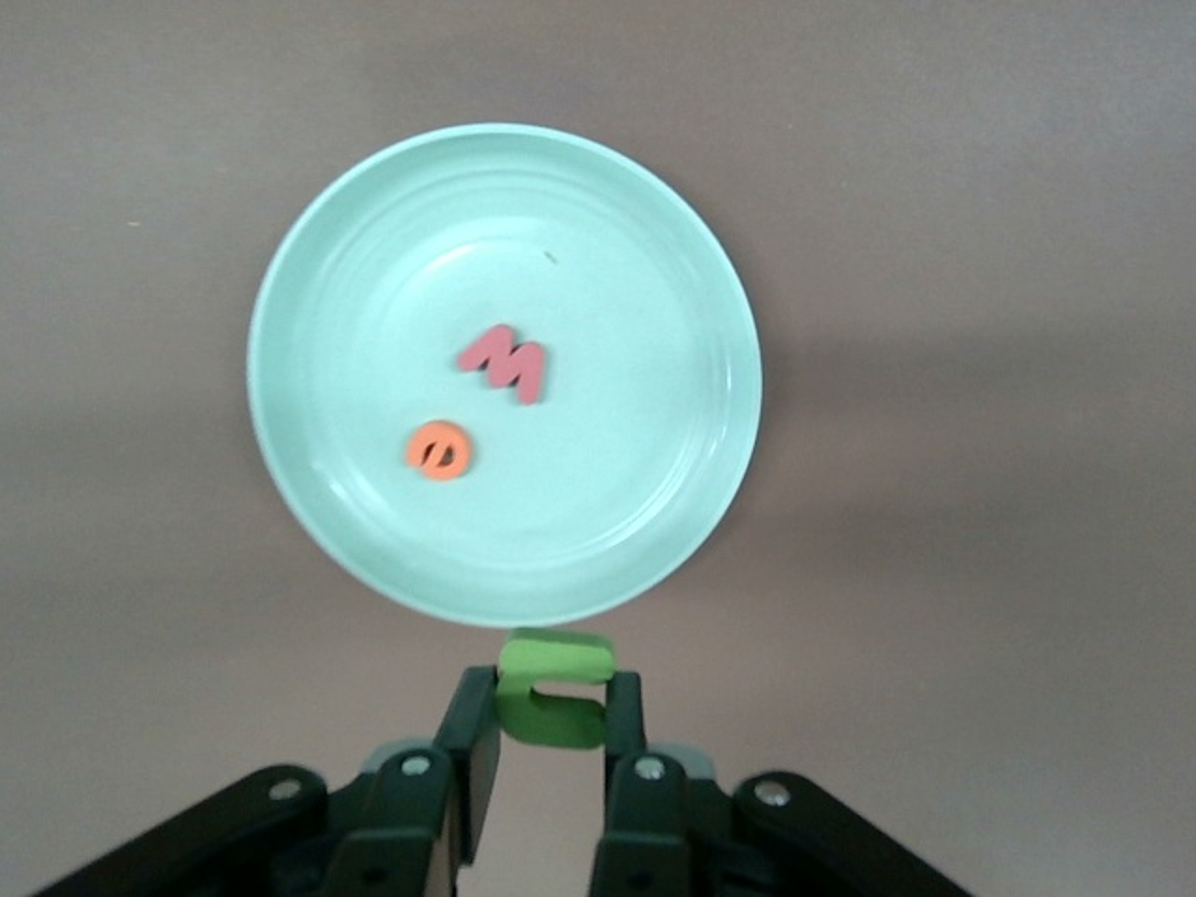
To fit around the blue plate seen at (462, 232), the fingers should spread 0.197m.
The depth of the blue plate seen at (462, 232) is 0.283m.
